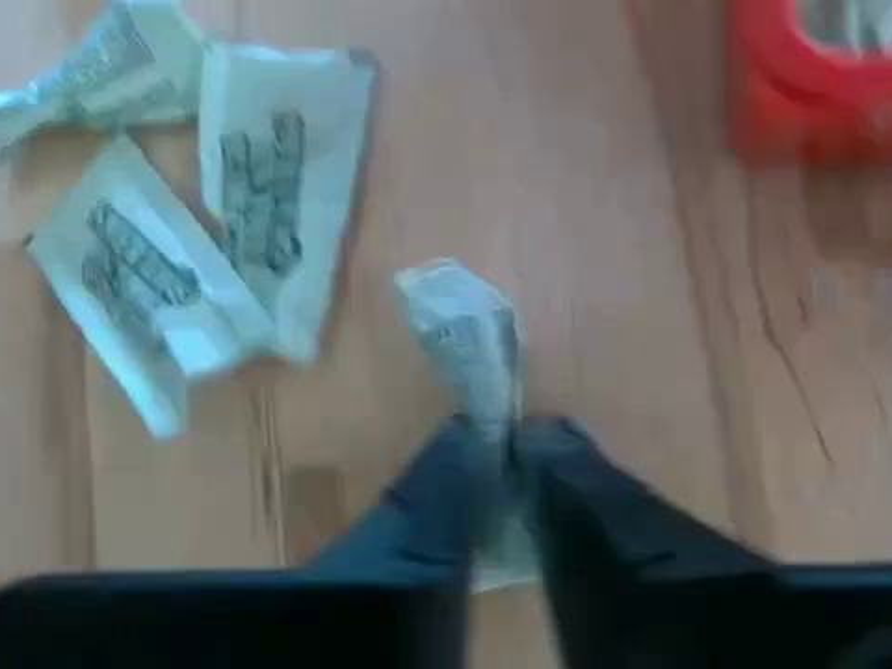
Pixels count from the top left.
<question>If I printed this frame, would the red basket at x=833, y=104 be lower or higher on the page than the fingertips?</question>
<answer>higher</answer>
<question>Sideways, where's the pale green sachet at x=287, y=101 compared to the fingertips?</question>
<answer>4.3 centimeters to the left</answer>
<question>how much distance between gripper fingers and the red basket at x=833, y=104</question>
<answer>approx. 7.7 centimeters</answer>
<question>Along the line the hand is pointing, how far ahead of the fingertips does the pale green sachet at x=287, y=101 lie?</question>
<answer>approx. 3.5 centimeters</answer>
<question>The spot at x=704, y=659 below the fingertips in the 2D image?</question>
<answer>yes</answer>
